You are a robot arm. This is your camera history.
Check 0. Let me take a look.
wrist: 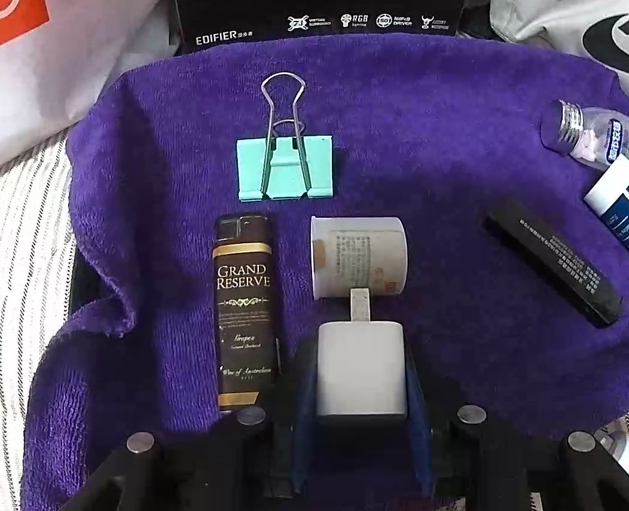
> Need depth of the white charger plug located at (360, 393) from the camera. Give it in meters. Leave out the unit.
0.096
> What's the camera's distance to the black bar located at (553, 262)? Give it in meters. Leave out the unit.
0.133
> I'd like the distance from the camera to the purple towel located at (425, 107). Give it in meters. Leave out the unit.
0.191
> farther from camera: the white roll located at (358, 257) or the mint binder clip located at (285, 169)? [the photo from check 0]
mint binder clip
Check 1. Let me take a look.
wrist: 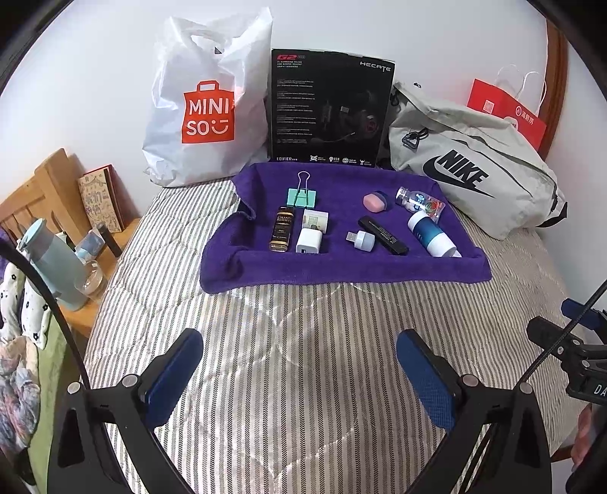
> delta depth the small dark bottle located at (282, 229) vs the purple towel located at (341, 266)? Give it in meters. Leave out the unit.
0.052
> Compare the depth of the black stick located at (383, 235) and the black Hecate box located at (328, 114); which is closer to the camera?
black stick
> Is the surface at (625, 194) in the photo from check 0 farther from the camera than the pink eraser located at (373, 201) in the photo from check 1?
no
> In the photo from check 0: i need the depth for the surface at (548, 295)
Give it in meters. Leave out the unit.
0.137
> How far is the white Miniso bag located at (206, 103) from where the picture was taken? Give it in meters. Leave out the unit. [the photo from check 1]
0.263
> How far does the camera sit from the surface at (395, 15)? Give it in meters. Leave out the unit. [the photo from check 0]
0.221
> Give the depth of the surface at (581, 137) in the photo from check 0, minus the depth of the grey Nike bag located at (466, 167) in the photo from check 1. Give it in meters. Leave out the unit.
-0.147
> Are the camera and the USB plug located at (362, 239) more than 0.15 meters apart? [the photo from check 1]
yes
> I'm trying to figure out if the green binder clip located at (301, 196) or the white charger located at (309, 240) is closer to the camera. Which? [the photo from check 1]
white charger
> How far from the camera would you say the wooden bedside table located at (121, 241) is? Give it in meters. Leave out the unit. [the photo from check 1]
0.541
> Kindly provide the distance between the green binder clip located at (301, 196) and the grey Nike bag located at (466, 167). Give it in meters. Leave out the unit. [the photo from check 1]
0.298
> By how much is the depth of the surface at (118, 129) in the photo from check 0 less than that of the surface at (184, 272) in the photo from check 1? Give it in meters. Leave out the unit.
0.124
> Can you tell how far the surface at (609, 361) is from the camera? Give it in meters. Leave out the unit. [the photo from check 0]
0.120
